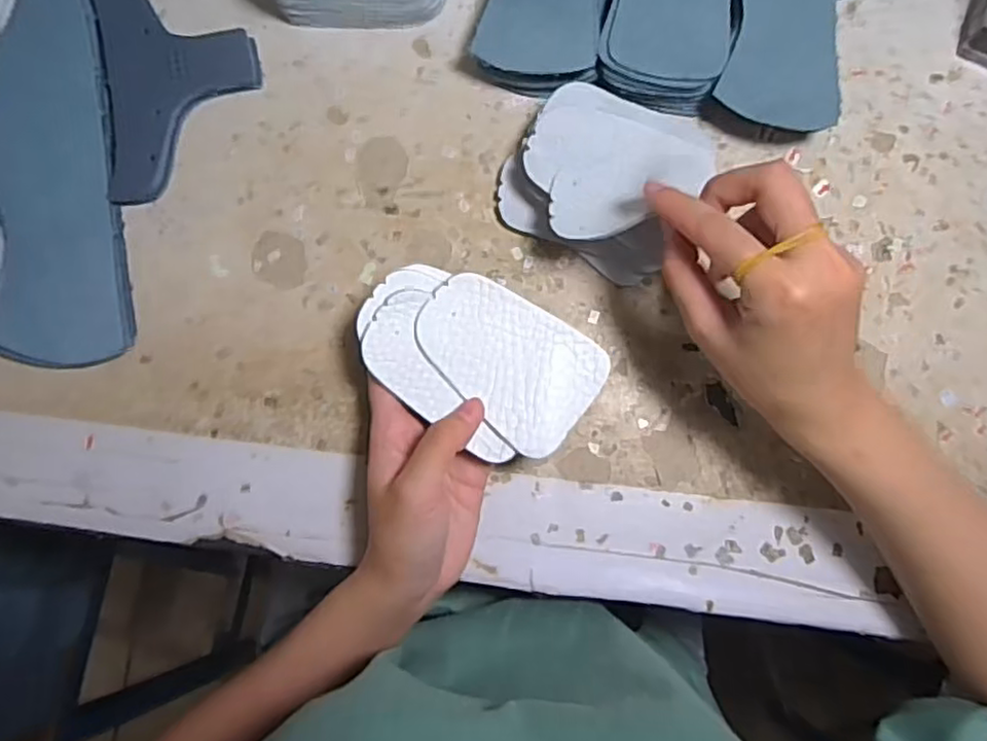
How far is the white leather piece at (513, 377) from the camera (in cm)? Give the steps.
Opposite edges: (427, 301), (582, 417)
Physical size: about 9.4 cm
Size in pixels = sqrt((582 - 427)^2 + (417 - 301)^2) = 194 px
Focal length: about 690 px
Depth = focal length * physical size / size in pixels = 690 * 9.4 / 194 = 33.4 cm
